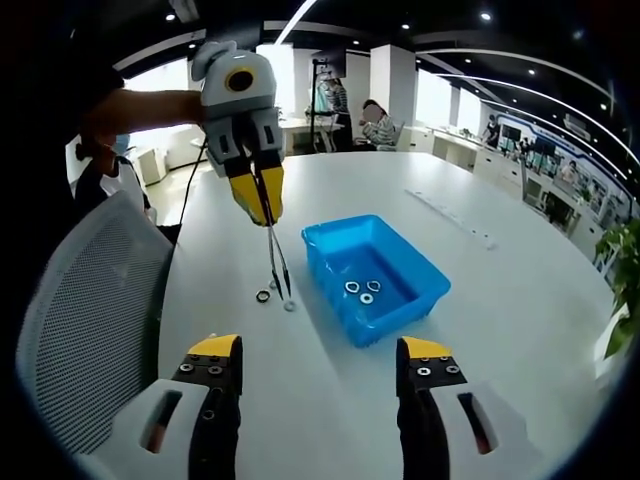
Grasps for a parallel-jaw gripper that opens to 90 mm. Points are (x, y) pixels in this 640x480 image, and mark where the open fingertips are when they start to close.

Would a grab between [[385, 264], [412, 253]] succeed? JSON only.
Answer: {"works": true}

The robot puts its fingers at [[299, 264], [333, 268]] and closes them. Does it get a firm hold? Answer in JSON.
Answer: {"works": true}

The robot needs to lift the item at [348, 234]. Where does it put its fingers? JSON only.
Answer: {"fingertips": [[303, 284], [344, 273]]}

